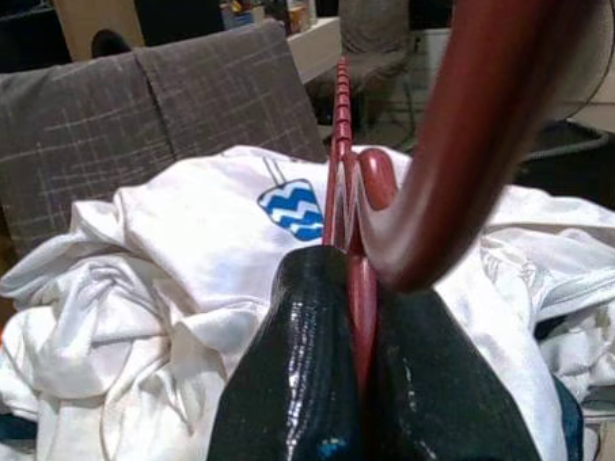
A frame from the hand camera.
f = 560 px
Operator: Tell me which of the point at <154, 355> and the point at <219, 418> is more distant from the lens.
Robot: The point at <154, 355>
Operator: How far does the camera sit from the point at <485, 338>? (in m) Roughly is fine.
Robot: 0.28 m
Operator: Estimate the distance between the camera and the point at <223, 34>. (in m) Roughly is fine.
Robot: 0.66 m
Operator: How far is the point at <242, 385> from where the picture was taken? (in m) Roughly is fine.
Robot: 0.06 m
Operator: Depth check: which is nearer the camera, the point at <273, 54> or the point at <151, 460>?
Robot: The point at <151, 460>
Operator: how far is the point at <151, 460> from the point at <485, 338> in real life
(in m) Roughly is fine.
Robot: 0.17 m
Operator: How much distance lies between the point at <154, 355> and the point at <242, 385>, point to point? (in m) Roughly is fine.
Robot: 0.24 m
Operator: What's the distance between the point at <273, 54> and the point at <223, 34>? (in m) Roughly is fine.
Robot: 0.06 m
